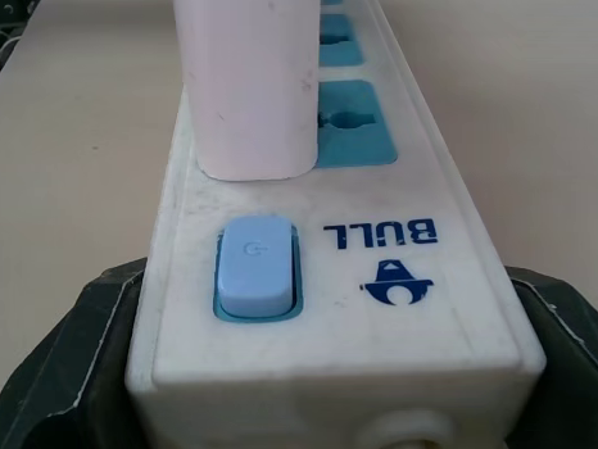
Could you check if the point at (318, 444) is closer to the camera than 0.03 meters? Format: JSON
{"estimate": false}
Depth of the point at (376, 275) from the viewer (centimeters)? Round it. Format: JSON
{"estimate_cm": 7}
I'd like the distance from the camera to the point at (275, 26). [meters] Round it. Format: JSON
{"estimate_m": 0.07}
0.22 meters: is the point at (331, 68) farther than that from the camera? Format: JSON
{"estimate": false}
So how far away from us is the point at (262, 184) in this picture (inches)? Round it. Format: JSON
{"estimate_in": 4}
